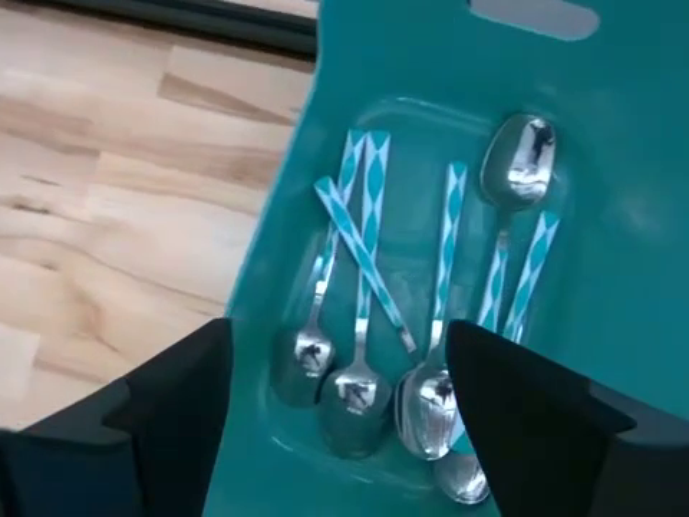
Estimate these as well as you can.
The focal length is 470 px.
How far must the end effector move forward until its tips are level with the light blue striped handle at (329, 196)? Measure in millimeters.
181mm more.

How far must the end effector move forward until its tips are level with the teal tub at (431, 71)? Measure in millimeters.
204mm more.

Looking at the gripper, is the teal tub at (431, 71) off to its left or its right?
Confirmed: right.

